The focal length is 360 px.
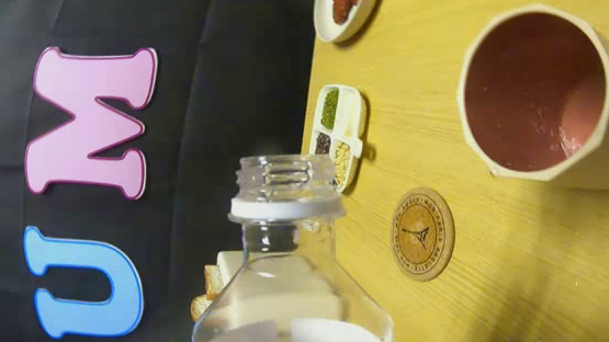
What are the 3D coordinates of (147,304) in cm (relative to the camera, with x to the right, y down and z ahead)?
(-35.4, 33.6, 69.8)

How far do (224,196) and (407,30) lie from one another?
51.4 centimetres

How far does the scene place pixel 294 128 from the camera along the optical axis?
0.774 metres

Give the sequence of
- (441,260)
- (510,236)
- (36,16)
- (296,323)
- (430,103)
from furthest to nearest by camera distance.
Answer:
(36,16)
(430,103)
(441,260)
(510,236)
(296,323)

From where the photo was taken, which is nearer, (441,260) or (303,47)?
(441,260)

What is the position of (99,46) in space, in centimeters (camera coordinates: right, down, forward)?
(-43.3, -31.6, 63.7)

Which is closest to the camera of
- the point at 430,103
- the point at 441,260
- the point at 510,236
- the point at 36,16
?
the point at 510,236

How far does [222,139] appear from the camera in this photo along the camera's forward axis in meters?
0.731

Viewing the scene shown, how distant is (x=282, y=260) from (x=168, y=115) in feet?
2.211

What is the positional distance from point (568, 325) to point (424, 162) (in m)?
0.244

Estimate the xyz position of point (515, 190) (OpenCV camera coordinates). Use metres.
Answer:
(0.171, 0.014, 0.257)

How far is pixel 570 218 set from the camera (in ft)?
0.664

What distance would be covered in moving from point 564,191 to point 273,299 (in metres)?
0.230

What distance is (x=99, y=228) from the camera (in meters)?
0.662

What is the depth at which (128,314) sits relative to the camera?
0.685 meters

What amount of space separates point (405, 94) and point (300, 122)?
375mm

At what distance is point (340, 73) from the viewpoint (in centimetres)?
61.6

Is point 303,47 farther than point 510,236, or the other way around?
point 303,47

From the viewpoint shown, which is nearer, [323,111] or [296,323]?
[296,323]

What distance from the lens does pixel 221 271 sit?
518 millimetres

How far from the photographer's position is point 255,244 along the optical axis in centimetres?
10.0

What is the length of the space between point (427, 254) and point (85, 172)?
26.08 inches

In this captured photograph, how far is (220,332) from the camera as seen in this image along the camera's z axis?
0.090 meters
